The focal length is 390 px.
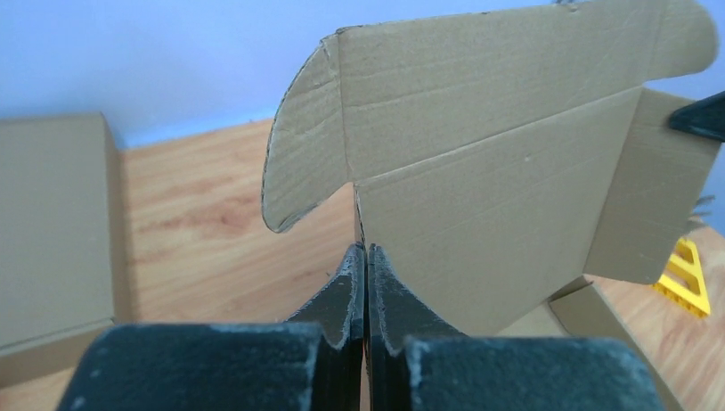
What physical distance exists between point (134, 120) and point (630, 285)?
0.679m

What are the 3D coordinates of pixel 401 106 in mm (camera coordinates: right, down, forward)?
(16, -40, 157)

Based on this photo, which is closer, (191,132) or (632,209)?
(632,209)

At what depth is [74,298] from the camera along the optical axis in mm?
307

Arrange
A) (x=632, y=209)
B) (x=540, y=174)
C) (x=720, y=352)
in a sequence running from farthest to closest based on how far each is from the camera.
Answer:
(x=720, y=352), (x=632, y=209), (x=540, y=174)

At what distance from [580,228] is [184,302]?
36.8 centimetres

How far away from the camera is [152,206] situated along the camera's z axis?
44.6 cm

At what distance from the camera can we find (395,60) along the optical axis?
147 mm

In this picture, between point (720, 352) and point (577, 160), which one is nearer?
point (577, 160)

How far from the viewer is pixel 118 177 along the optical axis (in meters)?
0.446

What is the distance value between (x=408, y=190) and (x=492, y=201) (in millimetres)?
70

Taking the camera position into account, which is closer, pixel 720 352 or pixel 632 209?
pixel 632 209

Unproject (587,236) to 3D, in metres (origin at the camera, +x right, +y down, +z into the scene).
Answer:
(0.189, 0.026, 0.317)

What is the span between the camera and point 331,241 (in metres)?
0.461

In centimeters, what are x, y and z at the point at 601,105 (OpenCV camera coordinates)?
(15.5, -6.5, 24.5)

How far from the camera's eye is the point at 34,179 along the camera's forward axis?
36.7cm

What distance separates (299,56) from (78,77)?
0.864 feet

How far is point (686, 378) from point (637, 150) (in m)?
0.327

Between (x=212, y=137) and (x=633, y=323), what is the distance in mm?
597

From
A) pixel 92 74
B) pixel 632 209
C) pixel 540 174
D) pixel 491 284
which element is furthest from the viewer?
pixel 92 74

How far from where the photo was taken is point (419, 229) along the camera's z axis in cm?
20.0

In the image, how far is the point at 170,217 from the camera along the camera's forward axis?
441 millimetres

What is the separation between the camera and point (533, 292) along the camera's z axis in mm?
313
